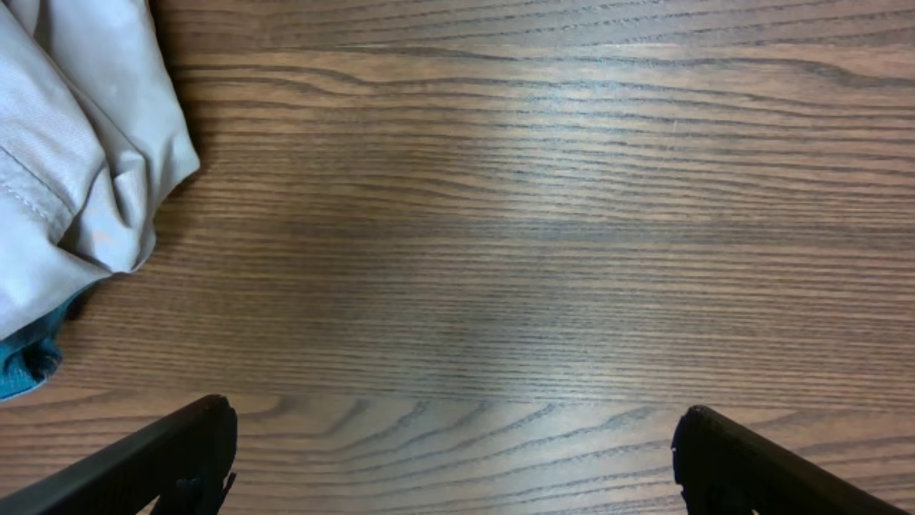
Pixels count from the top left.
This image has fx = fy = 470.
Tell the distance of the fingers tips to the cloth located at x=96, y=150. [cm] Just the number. 14.7
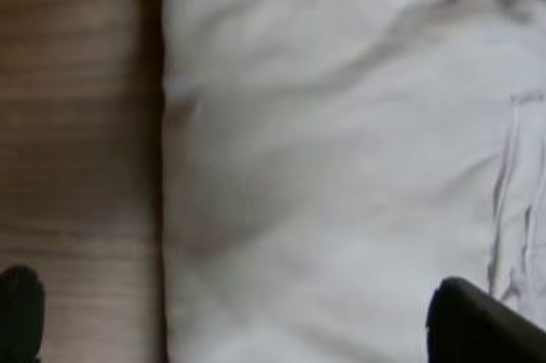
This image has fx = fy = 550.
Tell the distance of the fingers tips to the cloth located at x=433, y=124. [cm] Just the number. 16.9
